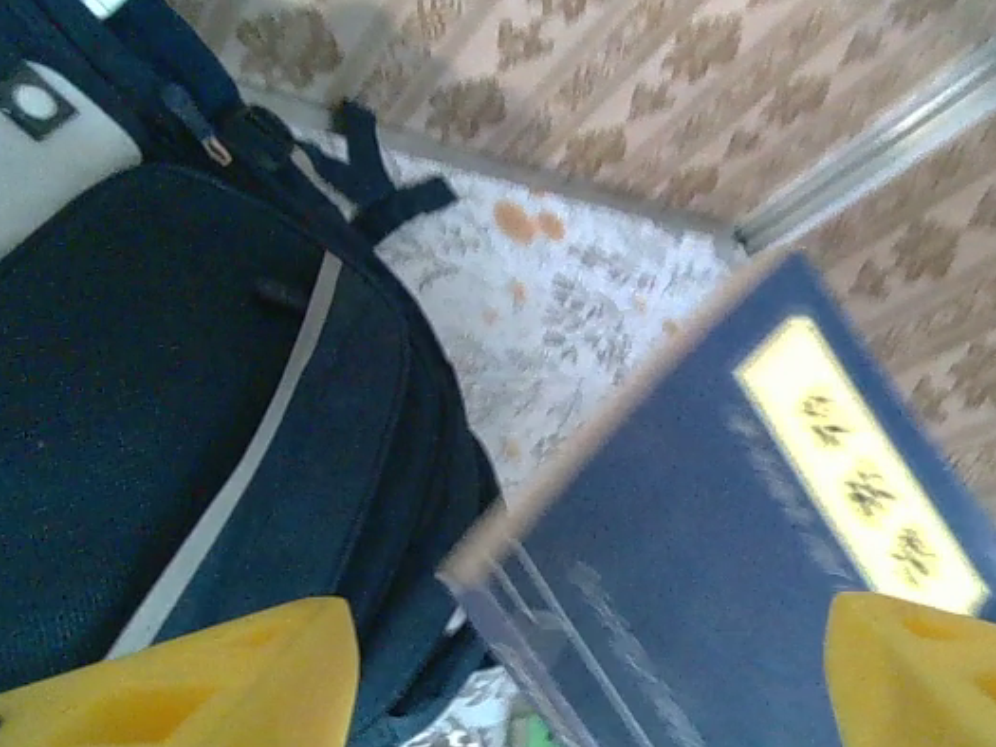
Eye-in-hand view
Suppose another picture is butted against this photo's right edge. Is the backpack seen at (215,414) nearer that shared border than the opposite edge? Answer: no
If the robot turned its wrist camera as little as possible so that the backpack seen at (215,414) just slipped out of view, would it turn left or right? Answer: right
